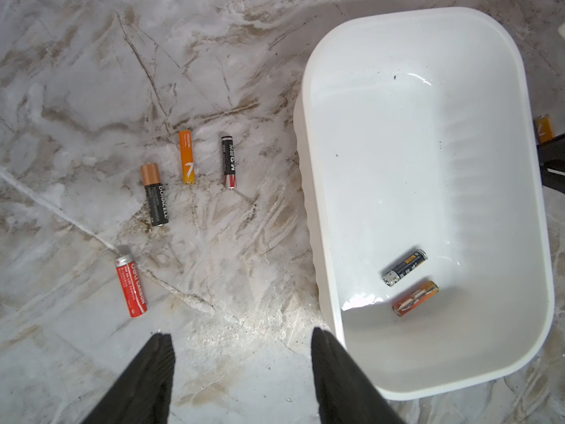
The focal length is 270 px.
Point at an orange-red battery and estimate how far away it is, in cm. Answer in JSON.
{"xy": [125, 265], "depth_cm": 22.0}
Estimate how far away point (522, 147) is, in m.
0.199
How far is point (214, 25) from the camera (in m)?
0.241
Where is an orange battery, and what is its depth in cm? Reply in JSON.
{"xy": [187, 156], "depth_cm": 22.9}
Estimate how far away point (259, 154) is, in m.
0.243
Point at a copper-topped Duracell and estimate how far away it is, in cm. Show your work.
Pixel: (150, 171)
Endpoints: (148, 164), (160, 224)
Size in the image = √((160 − 148)² + (224 − 164)²) = 61 px
True size ≈ 4.8 cm
Distance from the camera = focal length × true size / size in the image = 270 × 4.8 / 61 = 21.2 cm
